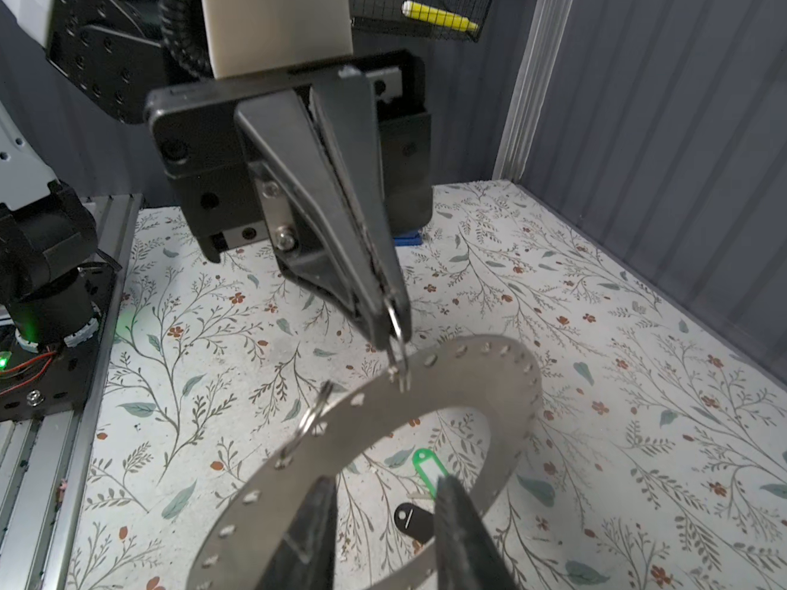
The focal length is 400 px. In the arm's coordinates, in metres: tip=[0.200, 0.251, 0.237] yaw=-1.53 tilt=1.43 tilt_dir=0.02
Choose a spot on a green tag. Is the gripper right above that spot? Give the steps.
Green tag: pixel (427, 465)
Going straight down, the gripper lands: below the picture
Gap right in the picture ≈ 0.066 m
Gap up in the picture ≈ 0.145 m
Picture right, in the arm's axes = (cos(yaw), sin(yaw)) = (cos(-1.53), sin(-1.53)) = (0.041, -0.999)
Picture up, in the arm's axes = (-sin(yaw), cos(yaw)) = (0.999, 0.041)
Move = gap right * picture right + gap up * picture up = 0.066 * (0.041, -0.999) + 0.145 * (0.999, 0.041) = (0.148, -0.060) m
Goal = tip + move = (0.200, 0.251) + (0.148, -0.060) = (0.348, 0.191) m
Distance to move = sqrt(0.148^2 + (-0.060)^2) = 0.160 m
Lined up (within 0.02 m)? 0.160 >= 0.02, so no
